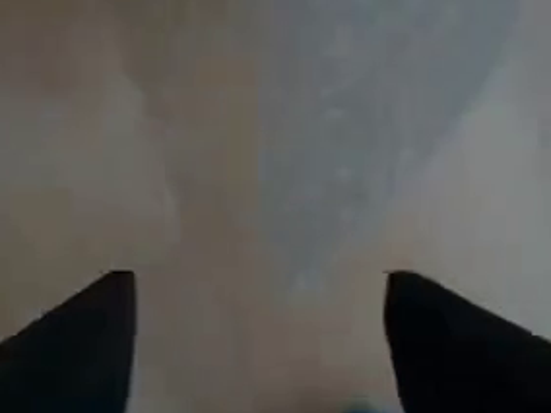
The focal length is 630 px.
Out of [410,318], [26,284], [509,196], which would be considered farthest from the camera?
[509,196]

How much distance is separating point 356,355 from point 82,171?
0.118m

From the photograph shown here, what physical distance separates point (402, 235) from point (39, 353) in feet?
0.639

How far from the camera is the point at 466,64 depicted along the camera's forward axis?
273mm

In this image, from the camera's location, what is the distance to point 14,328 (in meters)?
0.176

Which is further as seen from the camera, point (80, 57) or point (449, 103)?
point (449, 103)

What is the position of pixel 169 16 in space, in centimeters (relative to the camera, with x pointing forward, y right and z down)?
(20.8, -3.6, -6.4)

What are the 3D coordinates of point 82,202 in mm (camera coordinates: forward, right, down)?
(189, -60, -1)

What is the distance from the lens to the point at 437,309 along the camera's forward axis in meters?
0.090

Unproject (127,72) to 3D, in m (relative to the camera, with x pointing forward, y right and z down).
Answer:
(0.199, -0.049, -0.044)

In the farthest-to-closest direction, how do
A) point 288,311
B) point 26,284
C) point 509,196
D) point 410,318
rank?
point 509,196, point 288,311, point 26,284, point 410,318

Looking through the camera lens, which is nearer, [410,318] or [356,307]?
[410,318]

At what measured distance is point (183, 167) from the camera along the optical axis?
0.676 ft

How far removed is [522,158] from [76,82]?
0.193 m

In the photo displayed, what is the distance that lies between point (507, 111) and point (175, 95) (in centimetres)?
15.2

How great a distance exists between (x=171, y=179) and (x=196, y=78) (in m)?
0.036

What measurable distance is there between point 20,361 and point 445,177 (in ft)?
0.718

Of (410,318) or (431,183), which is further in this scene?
(431,183)

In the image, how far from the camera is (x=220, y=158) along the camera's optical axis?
0.213 m

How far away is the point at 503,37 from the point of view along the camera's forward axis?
0.285 metres

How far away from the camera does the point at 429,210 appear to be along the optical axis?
25.6 centimetres

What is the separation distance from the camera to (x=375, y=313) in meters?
0.239

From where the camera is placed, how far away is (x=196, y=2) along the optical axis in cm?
21.4
